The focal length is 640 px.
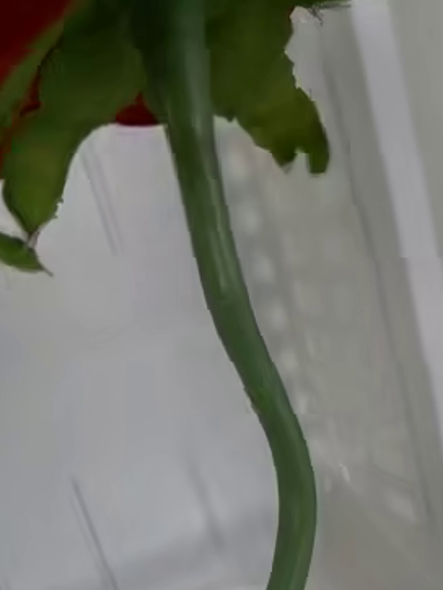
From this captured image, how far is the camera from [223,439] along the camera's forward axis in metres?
0.328

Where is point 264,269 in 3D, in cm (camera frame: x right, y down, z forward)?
(2.2, -1.2, 32.5)

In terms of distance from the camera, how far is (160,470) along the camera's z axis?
321 millimetres

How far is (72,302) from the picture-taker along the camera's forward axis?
302 mm

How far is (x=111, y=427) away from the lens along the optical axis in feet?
1.024

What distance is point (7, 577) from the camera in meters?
0.304

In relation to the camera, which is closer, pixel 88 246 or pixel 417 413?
pixel 417 413

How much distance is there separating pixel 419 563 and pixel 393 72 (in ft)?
0.696

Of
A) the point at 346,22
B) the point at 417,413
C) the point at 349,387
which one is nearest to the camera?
the point at 346,22

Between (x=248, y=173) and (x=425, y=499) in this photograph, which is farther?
(x=248, y=173)

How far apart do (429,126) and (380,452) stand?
0.575 feet

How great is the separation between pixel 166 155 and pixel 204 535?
0.194 metres

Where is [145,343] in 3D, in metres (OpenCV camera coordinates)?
(-0.037, 0.024, 0.313)

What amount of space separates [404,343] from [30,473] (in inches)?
7.32

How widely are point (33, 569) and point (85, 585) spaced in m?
0.028

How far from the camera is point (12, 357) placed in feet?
0.974

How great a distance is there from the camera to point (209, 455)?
327 millimetres

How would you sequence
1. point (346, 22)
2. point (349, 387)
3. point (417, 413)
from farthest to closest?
point (349, 387)
point (417, 413)
point (346, 22)

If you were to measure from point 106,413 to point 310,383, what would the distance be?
0.343 ft

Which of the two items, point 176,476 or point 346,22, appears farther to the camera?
point 176,476

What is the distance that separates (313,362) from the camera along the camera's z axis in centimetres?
31.9

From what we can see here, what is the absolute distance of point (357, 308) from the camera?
26.8 centimetres

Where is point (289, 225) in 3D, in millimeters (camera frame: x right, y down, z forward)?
(31, -31, 300)
